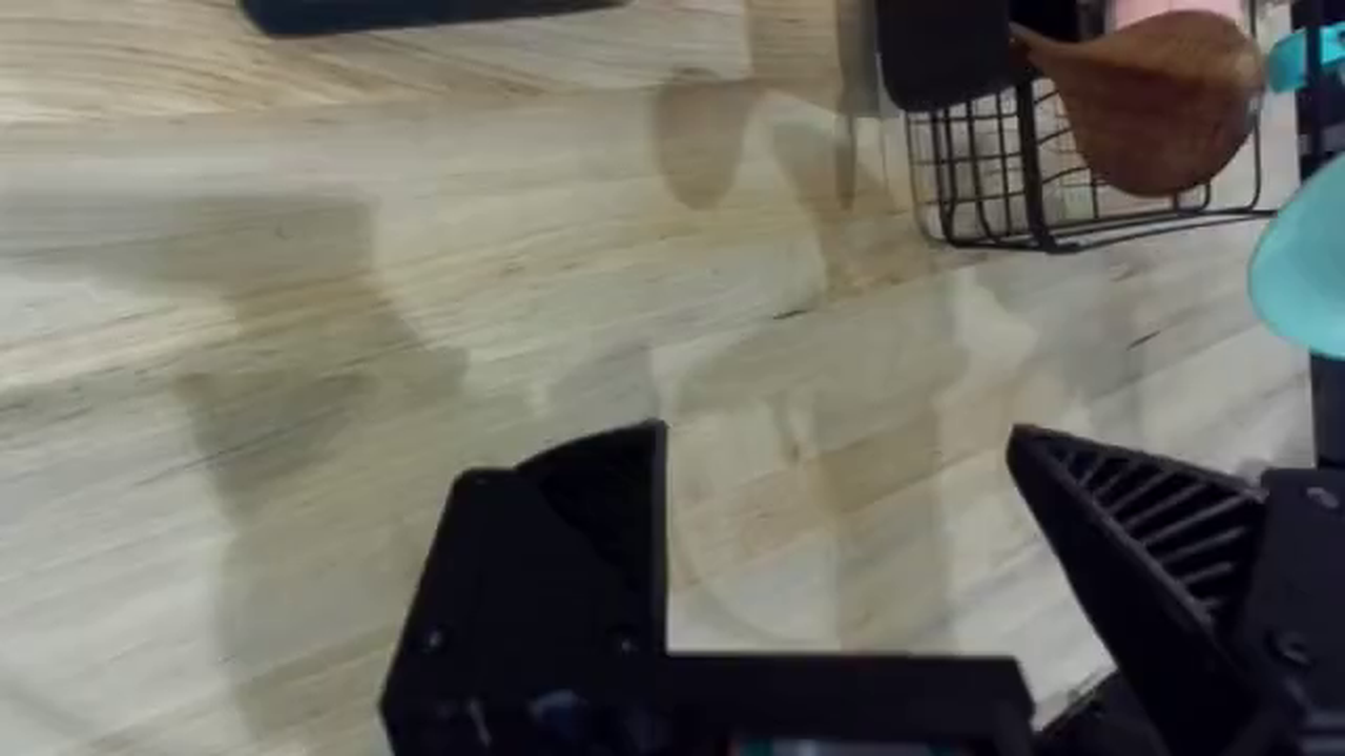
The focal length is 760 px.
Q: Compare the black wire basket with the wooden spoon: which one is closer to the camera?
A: The wooden spoon is nearer.
